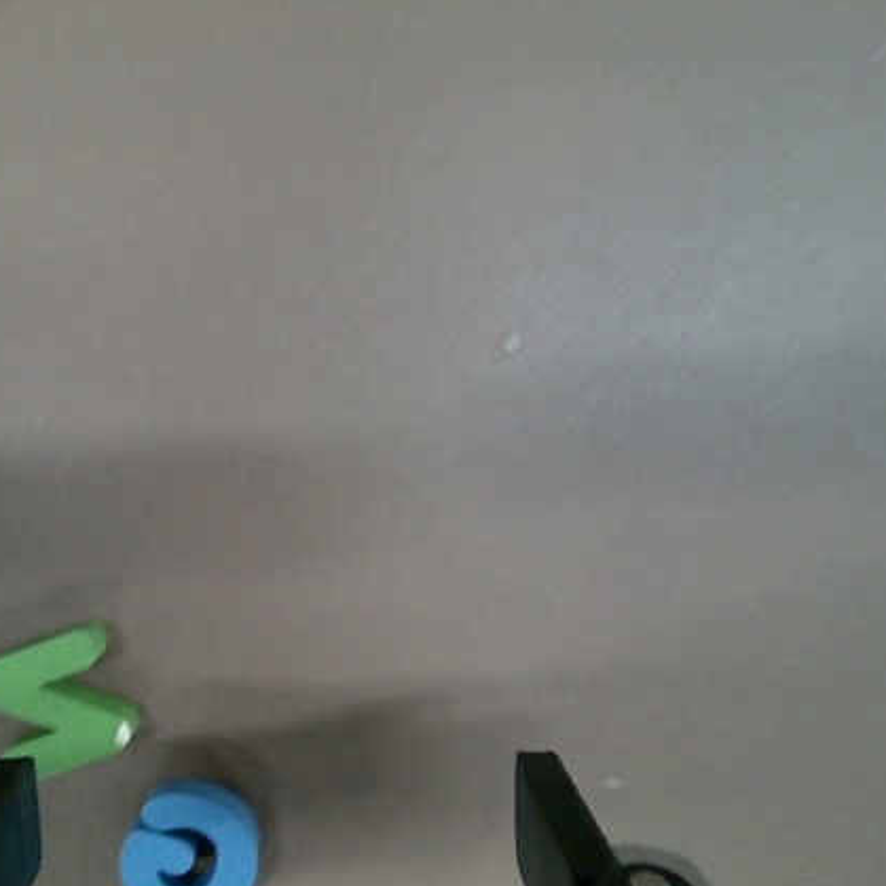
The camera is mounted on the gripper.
<question>Which way, left or right, should you tell someone standing behind the camera and facing the same way to turn so the blue curled letter @ x=189, y=855 is straight ahead?</question>
<answer>left</answer>
<question>If the blue curled letter @ x=189, y=855 and the green zigzag letter @ x=53, y=696 swapped places, would the blue curled letter @ x=189, y=855 end up farther right in the picture?</question>
<answer>no</answer>
<question>Scanning the photo from top to bottom, which of the blue curled letter @ x=189, y=855 or the green zigzag letter @ x=53, y=696 would you reach first?</question>
<answer>the green zigzag letter</answer>
